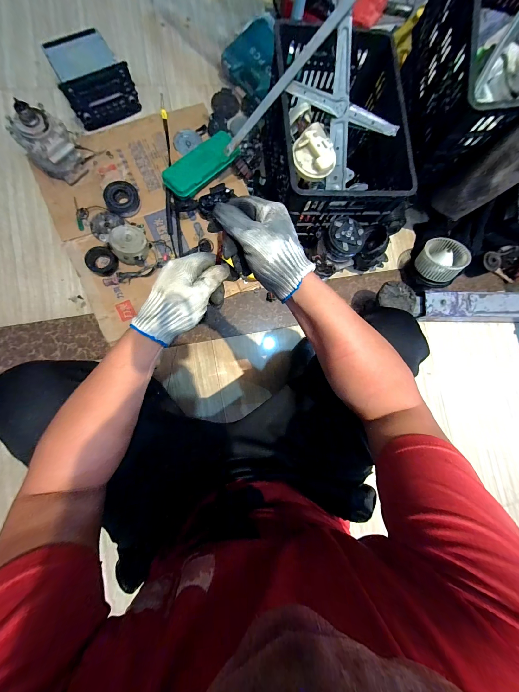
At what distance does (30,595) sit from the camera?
176 millimetres

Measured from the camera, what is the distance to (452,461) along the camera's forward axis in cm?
23.4

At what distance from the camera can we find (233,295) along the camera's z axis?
2.641 feet

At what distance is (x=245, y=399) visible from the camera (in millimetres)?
794

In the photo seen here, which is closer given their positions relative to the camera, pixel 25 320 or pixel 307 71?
pixel 307 71

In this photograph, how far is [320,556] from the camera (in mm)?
236

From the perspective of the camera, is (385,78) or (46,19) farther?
(46,19)

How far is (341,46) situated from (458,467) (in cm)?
86.4

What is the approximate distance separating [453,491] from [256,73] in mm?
1240

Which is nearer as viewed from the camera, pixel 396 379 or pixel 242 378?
pixel 396 379

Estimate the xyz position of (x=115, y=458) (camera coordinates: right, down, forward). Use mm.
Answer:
(-180, 140, 297)

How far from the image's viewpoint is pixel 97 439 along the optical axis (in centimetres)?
26.8

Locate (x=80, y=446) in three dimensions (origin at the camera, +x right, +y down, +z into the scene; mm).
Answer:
(-196, 110, 260)

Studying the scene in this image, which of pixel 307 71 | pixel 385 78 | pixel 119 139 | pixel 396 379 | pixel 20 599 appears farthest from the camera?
pixel 119 139

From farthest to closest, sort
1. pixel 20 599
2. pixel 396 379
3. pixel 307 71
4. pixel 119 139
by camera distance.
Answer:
pixel 119 139 > pixel 307 71 > pixel 396 379 > pixel 20 599

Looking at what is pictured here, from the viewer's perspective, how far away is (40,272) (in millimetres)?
761

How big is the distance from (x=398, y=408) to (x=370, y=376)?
50mm

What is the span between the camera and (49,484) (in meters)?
0.25

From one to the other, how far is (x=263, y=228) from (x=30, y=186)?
1.03 m

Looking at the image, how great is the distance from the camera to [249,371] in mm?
815

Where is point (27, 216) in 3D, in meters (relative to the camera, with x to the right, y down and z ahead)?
(-0.765, -0.426, 0.782)

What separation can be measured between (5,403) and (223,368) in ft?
1.75

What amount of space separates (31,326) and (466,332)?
1.55 m
